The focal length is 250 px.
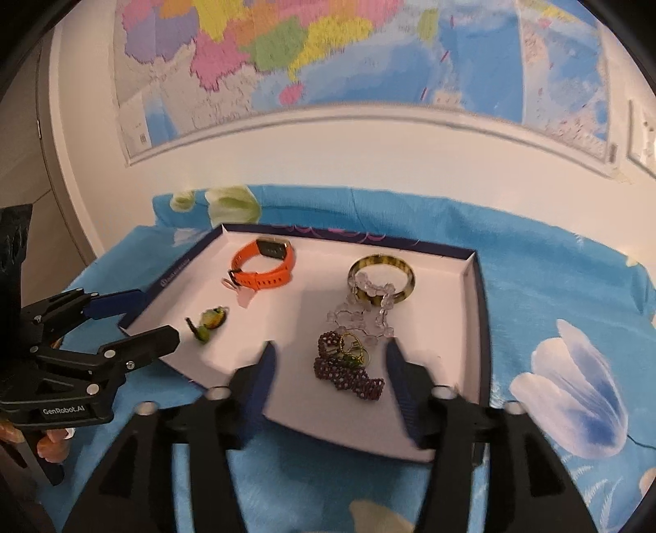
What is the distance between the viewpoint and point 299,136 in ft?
0.938

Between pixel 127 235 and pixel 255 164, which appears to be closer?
pixel 255 164

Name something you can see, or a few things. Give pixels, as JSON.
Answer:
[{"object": "clear bead strand", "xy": [361, 315]}, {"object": "dark purple beaded bracelet", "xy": [349, 371]}, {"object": "orange watch", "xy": [262, 267]}, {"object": "tortoiseshell bangle", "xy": [405, 282]}, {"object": "gold-green ring", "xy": [354, 349]}]

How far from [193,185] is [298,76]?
289 millimetres

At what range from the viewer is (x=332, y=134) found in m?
0.271

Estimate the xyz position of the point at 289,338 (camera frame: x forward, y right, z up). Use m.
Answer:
(0.191, -0.031, -0.043)

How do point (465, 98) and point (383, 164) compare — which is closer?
point (465, 98)

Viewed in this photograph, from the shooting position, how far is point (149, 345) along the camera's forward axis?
117 mm

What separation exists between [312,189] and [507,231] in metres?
0.255

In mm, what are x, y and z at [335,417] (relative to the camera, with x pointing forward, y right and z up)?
(142, 4, -84)

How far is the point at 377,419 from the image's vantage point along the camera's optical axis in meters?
0.138

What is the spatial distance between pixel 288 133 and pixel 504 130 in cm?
26.8

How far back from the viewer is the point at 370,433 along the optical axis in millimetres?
131

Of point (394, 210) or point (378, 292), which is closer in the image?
point (378, 292)

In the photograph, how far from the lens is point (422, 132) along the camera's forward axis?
23.1 centimetres

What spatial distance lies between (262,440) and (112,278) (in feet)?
1.148

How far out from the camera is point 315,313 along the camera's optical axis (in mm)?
207

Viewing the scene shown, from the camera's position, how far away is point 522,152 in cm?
19.2
